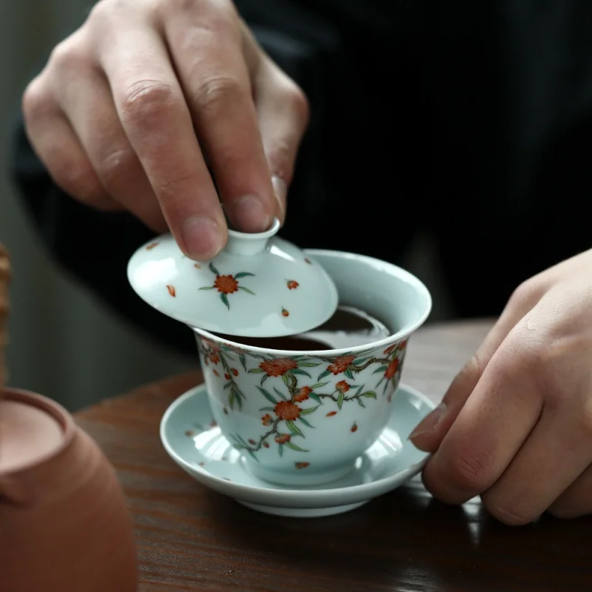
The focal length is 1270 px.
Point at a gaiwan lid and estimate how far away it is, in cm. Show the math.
Pixel: (237, 285)
Edge pixels: (127, 274), (336, 297)
Span in the image = sqrt((336 - 127)^2 + (297 - 274)^2) = 210 px
True span: about 8.1 cm
Distance from the camera = focal length * true span / span in the image = 1270 * 8.1 / 210 = 49.0 cm
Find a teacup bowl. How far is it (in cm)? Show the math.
Pixel: (318, 383)
Edge pixels: (243, 459), (416, 279)
Span in the image = sqrt((416 - 243)^2 + (459 - 279)^2) = 250 px
True span: about 9.7 cm
Distance from the camera = focal length * true span / span in the image = 1270 * 9.7 / 250 = 49.3 cm
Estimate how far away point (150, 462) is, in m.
0.526
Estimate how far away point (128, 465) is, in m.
0.523
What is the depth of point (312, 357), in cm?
47.0
